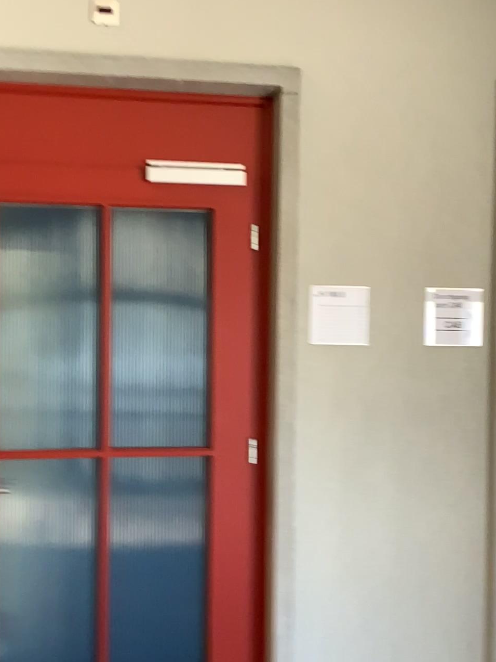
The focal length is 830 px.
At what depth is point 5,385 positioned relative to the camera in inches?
147

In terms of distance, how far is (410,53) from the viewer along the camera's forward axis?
303 cm

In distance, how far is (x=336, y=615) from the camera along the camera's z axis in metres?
3.02

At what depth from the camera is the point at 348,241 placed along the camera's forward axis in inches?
118

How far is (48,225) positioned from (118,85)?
1071mm

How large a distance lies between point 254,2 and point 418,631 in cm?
234

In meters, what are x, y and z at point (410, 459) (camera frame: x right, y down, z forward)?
(0.60, 0.47, 3.05)

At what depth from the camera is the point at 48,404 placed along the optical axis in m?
3.72

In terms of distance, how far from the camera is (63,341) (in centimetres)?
304

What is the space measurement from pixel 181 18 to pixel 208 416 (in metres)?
1.41

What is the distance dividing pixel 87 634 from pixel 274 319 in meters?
1.82

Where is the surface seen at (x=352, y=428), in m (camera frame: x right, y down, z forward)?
(0.38, 0.35, 3.02)

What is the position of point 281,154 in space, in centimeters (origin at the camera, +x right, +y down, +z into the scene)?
(12, -63, 299)

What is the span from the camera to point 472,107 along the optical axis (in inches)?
121

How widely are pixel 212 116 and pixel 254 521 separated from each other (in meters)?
1.48

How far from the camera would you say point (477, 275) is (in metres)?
3.07

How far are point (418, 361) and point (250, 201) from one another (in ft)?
2.78

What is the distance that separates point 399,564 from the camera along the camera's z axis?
305 centimetres
